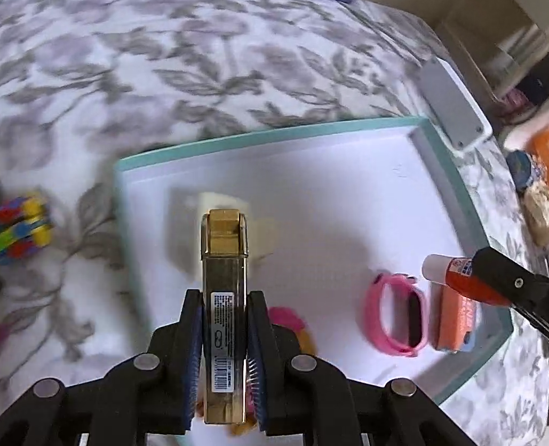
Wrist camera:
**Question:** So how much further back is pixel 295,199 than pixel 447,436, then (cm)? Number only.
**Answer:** 18.9

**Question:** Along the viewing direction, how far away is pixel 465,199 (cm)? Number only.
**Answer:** 28.0

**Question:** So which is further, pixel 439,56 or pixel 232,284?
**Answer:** pixel 439,56

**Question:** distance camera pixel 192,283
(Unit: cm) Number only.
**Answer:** 19.9

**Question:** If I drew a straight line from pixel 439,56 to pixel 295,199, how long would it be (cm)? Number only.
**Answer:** 39.8

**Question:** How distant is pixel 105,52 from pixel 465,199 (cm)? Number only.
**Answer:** 36.3

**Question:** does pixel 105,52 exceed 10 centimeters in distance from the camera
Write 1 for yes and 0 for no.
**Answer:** 1

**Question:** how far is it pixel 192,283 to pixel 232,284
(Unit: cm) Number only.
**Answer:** 9.7

